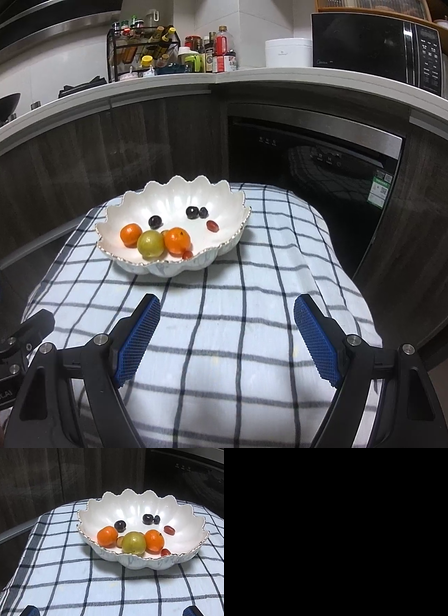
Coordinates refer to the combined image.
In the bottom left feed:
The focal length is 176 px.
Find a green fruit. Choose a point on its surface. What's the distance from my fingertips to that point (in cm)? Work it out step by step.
Where the fingertips would meet: pixel (111, 602), depth ≈ 13.1 cm
Green fruit: pixel (134, 542), depth ≈ 32.9 cm
Ahead = object depth - fingertip depth = 32.9 - 13.1 = 19.8 cm
Right of the fingertips ≈ 4.3 cm
Down from the fingertips ≈ -6.2 cm
Distance = sqrt(ahead^2 + right^2 + down^2) = sqrt(19.8^2 + 4.3^2 + (-6.2)^2) = 21.2 cm
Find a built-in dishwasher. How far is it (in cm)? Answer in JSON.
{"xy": [213, 488], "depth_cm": 54.1}
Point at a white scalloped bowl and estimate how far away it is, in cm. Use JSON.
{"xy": [185, 531], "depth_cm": 40.1}
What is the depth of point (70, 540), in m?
0.404
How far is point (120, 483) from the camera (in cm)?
76.7
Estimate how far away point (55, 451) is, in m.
0.493
